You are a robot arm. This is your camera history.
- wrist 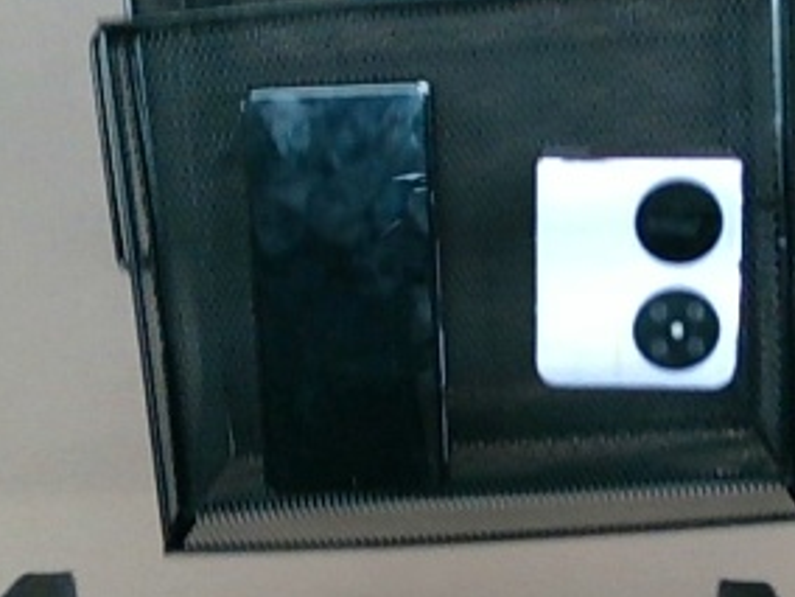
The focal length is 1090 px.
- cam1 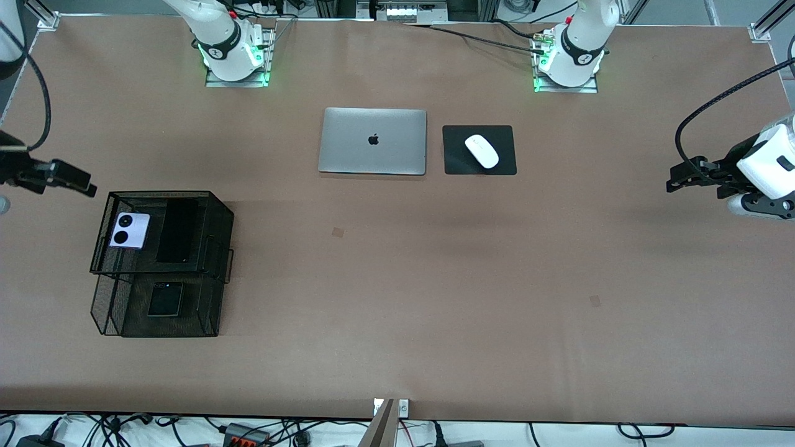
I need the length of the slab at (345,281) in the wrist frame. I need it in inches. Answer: ~6.2in
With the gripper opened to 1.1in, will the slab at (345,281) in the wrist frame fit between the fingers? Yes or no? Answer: no
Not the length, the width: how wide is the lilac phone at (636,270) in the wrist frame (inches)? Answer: ~3.0in
